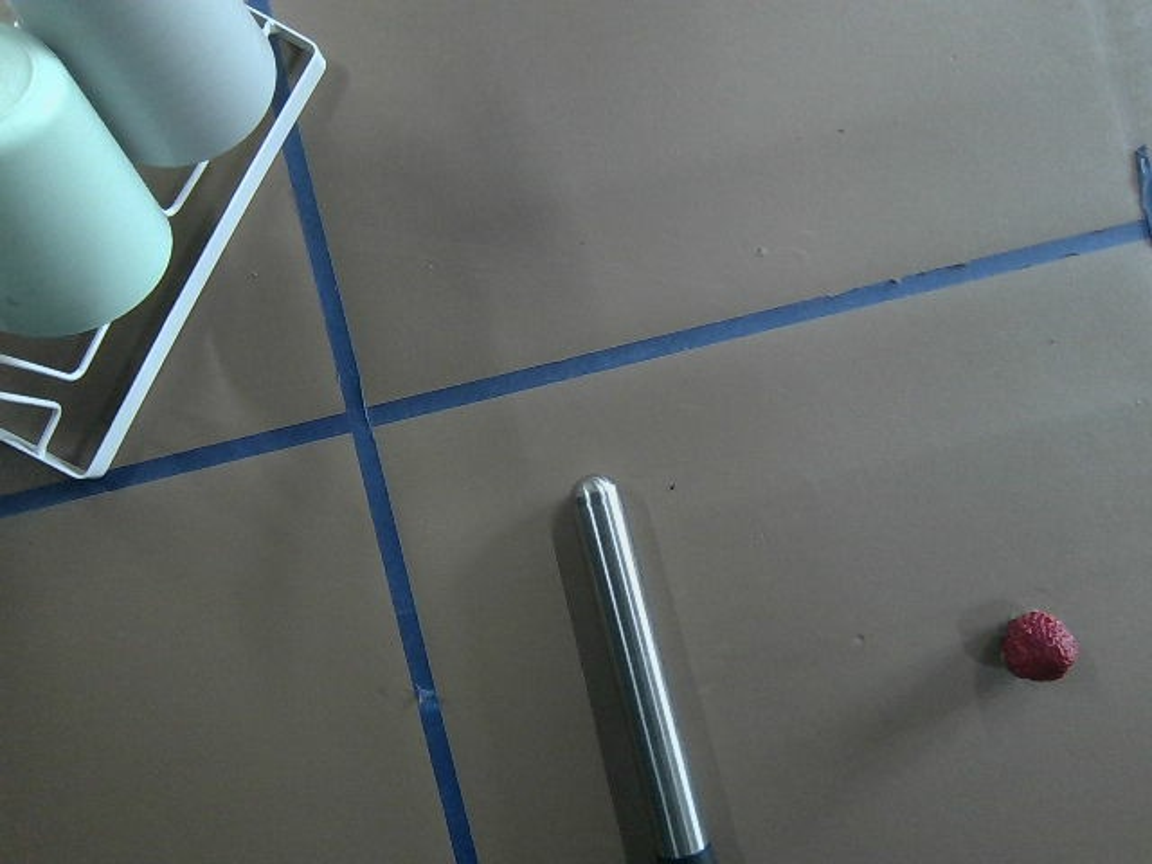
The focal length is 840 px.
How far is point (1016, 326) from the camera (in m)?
0.406
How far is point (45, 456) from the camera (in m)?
0.378
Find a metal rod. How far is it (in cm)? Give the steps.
Location: (605, 535)
Edge pixels: (619, 676), (661, 665)
Size in the image = sqrt((661 - 619)^2 + (676 - 665)^2) = 43 px
True size: about 2.0 cm
Depth = focal length * true size / size in the image = 840 * 2.0 / 43 = 39.1 cm
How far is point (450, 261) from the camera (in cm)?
39.7
